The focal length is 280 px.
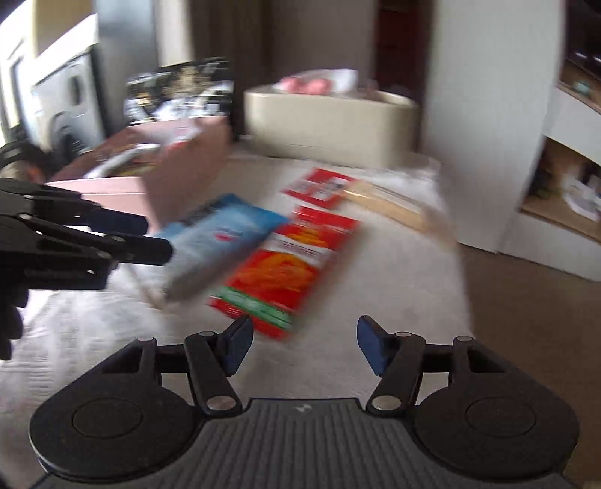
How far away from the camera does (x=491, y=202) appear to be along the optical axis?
0.891 metres

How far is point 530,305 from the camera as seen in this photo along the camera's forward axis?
0.828m

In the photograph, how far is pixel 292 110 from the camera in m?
0.339

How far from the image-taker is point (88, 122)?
2.140 feet

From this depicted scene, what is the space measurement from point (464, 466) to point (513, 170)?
1.092 metres

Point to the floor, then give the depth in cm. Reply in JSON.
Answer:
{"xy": [526, 301], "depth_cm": 84.3}

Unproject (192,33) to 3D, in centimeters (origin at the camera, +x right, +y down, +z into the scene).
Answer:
(-21.1, -42.4, 38.2)

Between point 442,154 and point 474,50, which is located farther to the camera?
point 442,154

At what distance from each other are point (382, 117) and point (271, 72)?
579 millimetres

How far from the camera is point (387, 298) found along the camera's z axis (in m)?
0.208

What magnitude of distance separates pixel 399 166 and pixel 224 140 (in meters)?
0.250

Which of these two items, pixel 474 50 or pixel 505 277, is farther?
pixel 505 277

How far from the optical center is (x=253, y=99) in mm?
351

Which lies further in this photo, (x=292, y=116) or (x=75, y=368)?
(x=292, y=116)

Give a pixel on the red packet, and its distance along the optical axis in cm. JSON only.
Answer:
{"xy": [286, 263], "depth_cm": 22.1}

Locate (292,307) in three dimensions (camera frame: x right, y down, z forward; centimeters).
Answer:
(-0.7, 3.6, 19.2)

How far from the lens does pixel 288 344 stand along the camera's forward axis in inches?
6.98

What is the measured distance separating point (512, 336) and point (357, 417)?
103.1cm

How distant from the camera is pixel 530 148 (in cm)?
68.7
